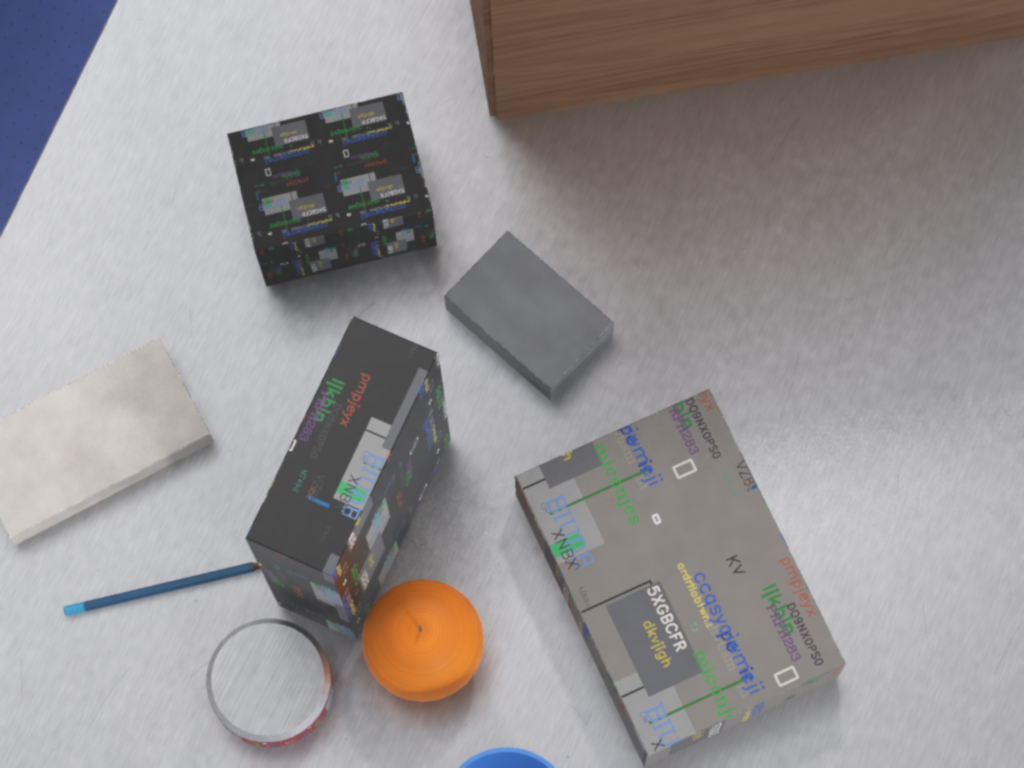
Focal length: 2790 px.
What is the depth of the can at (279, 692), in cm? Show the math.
True size ≈ 8.8 cm
Edges: (225, 637), (315, 728)
Apparent size = sqrt((315 - 225)^2 + (728 - 637)^2) = 128 px
Distance = focal length * true size / apparent size = 2790 * 8.8 / 128 = 191.8 cm
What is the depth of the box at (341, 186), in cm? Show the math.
True size ≈ 12.6 cm
Edges: (245, 210), (421, 167)
Apparent size = sqrt((421 - 245)^2 + (210 - 167)^2) = 181 px
Distance = focal length * true size / apparent size = 2790 * 12.6 / 181 = 194.2 cm
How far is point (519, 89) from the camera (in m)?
1.99
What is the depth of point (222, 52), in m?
2.06
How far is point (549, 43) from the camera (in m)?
1.92
